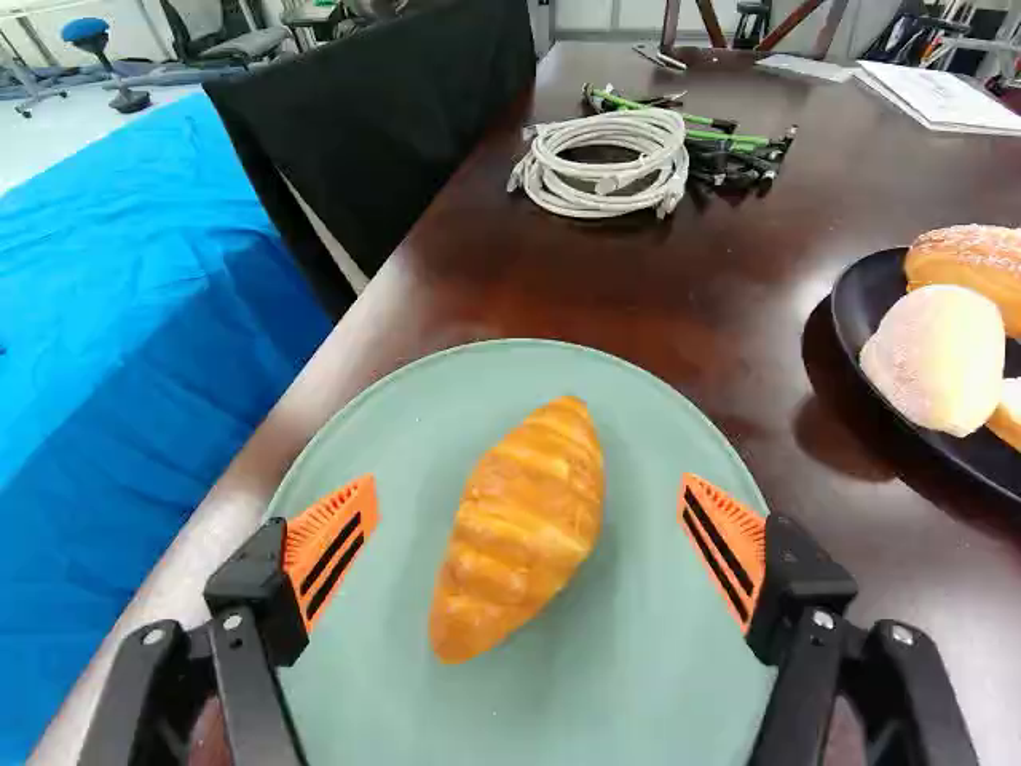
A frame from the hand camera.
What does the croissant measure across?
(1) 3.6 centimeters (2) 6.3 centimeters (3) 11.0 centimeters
(2) 6.3 centimeters
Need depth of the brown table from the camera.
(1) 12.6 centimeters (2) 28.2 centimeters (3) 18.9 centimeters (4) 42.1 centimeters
(4) 42.1 centimeters
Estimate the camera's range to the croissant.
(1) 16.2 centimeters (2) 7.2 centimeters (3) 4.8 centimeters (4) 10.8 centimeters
(1) 16.2 centimeters
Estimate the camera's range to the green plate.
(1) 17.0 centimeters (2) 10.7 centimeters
(1) 17.0 centimeters
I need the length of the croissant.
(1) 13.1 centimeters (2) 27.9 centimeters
(1) 13.1 centimeters
